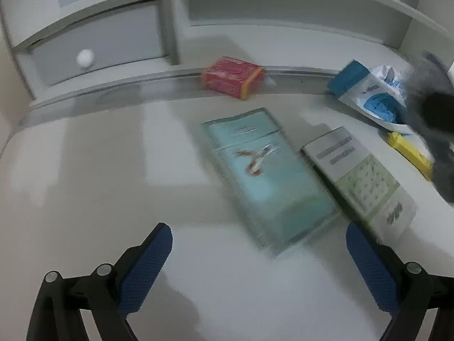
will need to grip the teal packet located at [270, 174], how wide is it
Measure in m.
Maybe 0.055 meters.
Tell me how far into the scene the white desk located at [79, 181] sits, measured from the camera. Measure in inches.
About 5.3 inches from the camera.
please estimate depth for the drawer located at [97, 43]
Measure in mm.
The camera is 183 millimeters from the drawer located at [97, 43].
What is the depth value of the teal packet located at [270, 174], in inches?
I'd say 5.6 inches.
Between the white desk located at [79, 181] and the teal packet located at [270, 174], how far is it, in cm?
Roughly 15.6 centimeters.
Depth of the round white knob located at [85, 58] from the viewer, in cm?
I'd estimate 18.5 centimeters.
